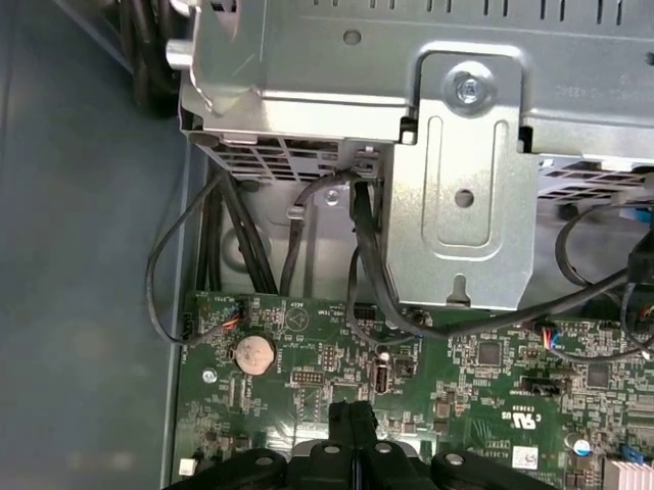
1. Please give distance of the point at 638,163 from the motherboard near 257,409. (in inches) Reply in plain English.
The distance is about 8 inches.
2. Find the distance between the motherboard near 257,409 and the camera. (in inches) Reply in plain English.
The camera is 8 inches from the motherboard near 257,409.
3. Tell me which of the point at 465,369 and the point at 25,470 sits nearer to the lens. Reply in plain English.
The point at 25,470 is the nearer one.
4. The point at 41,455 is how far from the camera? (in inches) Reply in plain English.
The camera is 5 inches from the point at 41,455.
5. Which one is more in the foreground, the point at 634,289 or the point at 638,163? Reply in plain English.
The point at 638,163 is nearer the lens.
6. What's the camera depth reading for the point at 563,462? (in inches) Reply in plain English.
8 inches, roughly.
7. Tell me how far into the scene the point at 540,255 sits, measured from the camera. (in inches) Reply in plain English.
Close to 9 inches.
